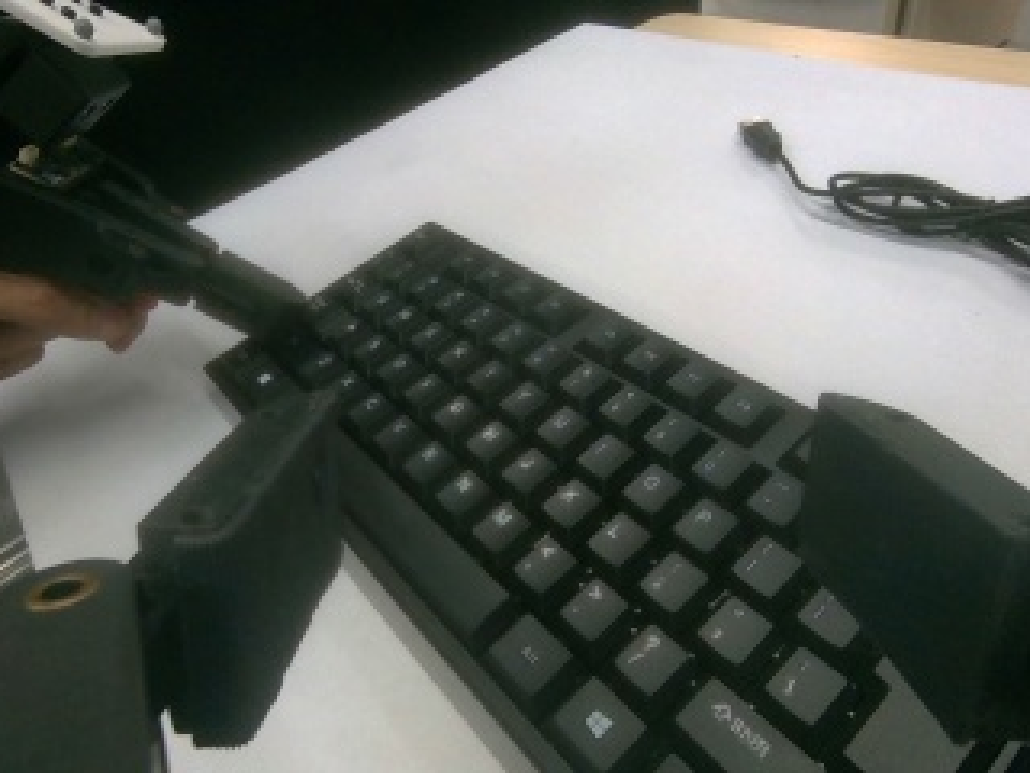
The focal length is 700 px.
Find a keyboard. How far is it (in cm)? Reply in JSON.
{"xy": [571, 465], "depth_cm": 21.7}
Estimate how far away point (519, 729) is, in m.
0.17
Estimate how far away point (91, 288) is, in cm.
24.9
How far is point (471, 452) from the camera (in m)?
0.23
